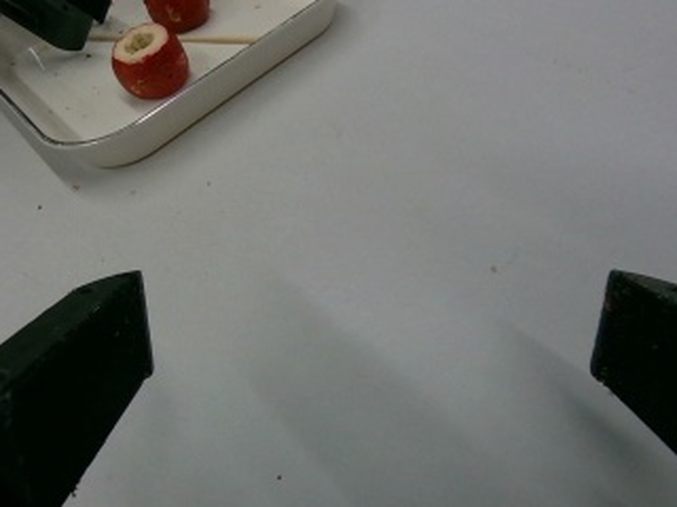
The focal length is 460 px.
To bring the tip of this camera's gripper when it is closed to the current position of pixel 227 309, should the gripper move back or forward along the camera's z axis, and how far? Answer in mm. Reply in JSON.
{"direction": "forward", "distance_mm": 21}

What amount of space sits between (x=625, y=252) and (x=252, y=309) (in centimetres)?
10.4

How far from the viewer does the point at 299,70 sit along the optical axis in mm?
196

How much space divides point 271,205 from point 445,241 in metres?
0.058

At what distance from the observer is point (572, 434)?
0.102m

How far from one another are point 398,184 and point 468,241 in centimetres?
3.1

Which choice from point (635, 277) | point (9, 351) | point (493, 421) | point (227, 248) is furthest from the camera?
point (227, 248)

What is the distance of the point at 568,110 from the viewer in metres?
0.158

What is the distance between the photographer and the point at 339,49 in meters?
0.200

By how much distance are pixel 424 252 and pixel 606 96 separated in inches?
3.54

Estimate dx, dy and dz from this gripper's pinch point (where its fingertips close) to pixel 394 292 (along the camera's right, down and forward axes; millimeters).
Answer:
(10, 5, 17)

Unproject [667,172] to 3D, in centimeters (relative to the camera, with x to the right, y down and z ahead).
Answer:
(9.8, -2.4, 13.8)

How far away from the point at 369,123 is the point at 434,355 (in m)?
0.092

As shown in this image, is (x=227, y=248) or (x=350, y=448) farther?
(x=227, y=248)

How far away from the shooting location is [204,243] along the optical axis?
5.90 inches

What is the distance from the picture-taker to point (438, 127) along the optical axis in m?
0.163

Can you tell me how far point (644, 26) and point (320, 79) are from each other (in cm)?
12.6

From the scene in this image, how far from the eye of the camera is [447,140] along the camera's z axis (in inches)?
6.29

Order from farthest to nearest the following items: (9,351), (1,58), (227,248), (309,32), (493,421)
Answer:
(1,58), (309,32), (227,248), (493,421), (9,351)

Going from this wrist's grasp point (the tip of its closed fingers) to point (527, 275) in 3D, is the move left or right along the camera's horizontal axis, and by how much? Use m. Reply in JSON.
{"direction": "right", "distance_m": 0.045}

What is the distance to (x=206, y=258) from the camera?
0.480 ft

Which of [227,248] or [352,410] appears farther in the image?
[227,248]

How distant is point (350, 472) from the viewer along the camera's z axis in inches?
4.11

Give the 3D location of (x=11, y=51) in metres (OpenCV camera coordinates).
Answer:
(-0.173, -0.107, 0.237)

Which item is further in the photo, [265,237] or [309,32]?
[309,32]

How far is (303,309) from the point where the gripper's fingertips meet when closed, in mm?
26

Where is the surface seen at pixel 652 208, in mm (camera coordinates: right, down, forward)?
(89, -13, 132)
